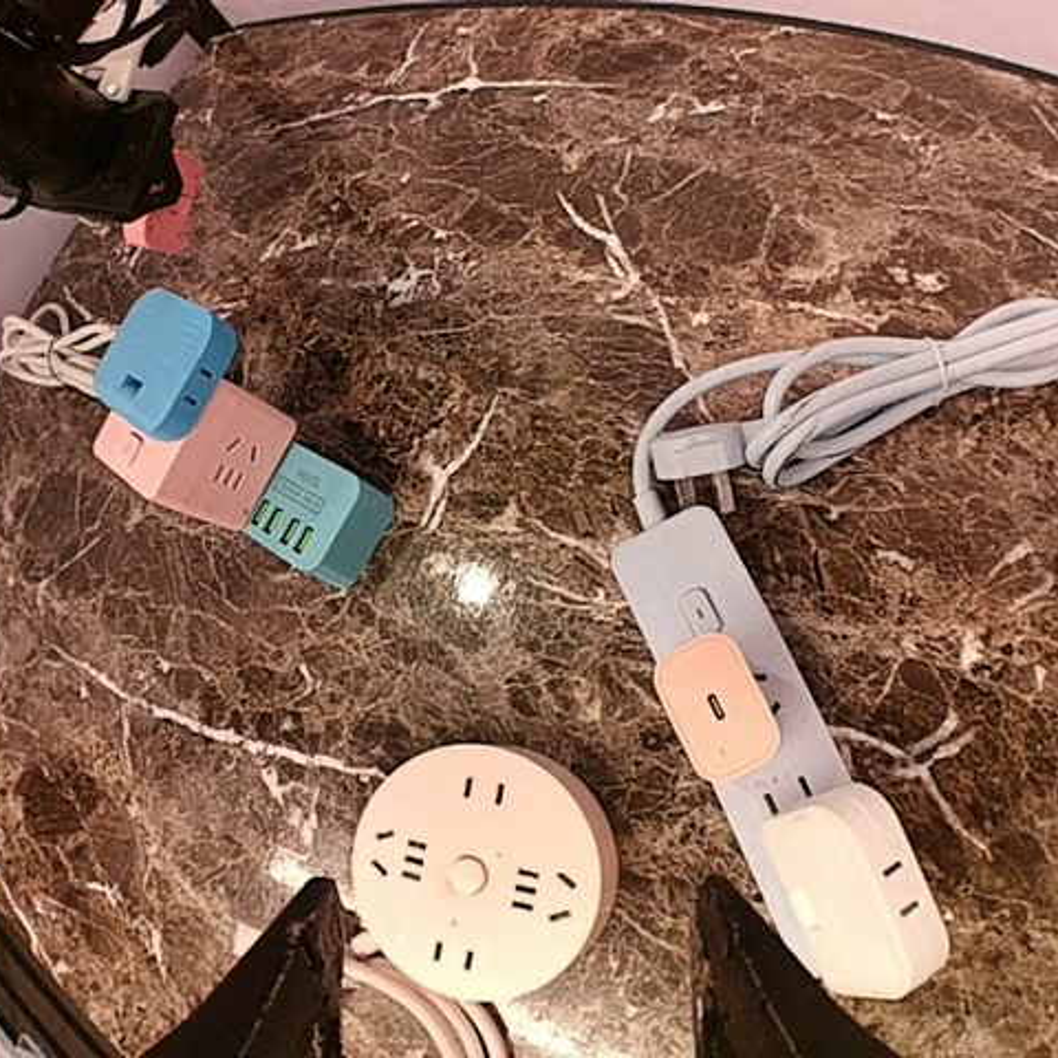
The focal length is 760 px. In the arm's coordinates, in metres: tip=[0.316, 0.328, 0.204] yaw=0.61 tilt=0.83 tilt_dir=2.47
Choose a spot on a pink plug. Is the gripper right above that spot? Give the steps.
Pink plug: pixel (208, 474)
Spot straight below the gripper: (674, 828)
Gap right in the image: about -0.178 m
Gap up in the image: about 0.143 m
Image right, in the arm's axes = (cos(yaw), sin(yaw)) = (cos(0.61), sin(0.61)) = (0.820, 0.573)
Image up, in the arm's axes = (-sin(yaw), cos(yaw)) = (-0.573, 0.820)
Move = gap right * image right + gap up * image up = -0.178 * (0.820, 0.573) + 0.143 * (-0.573, 0.820) = (-0.228, 0.015) m
Goal = tip + move = (0.316, 0.328) + (-0.228, 0.015) = (0.088, 0.343) m
Distance to move = sqrt((-0.228)^2 + 0.015^2) = 0.228 m
Lined up (within 0.02 m)? 0.228 >= 0.02, so no
